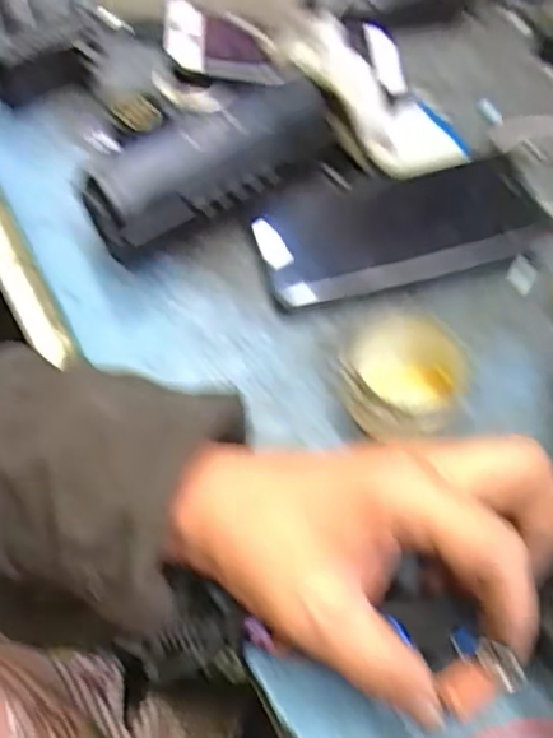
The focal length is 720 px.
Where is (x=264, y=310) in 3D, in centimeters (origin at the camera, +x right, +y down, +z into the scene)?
(-0.6, -2.8, 42.6)

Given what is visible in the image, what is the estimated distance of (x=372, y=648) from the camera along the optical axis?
25.0 cm

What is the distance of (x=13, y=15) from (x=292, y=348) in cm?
31.6

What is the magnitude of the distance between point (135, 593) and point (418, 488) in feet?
0.39

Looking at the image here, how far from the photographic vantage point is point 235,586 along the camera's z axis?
0.27 meters

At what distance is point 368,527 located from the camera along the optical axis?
0.835 feet

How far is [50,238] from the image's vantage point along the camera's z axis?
0.46m

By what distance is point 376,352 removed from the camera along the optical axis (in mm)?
388

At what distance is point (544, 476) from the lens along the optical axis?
0.893 ft

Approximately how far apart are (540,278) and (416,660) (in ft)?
0.87

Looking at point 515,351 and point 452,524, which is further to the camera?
point 515,351

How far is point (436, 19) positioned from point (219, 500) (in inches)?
18.01

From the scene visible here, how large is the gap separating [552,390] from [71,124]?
0.36m

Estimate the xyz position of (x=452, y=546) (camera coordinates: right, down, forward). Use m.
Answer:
(0.064, 0.065, 0.250)

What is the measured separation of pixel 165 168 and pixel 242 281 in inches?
2.96

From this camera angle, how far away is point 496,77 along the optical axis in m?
0.58

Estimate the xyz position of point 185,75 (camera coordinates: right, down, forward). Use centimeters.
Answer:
(-5.8, -18.1, 50.9)

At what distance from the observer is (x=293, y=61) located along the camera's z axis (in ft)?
1.61

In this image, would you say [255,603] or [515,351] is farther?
[515,351]

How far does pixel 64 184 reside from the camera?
1.600ft
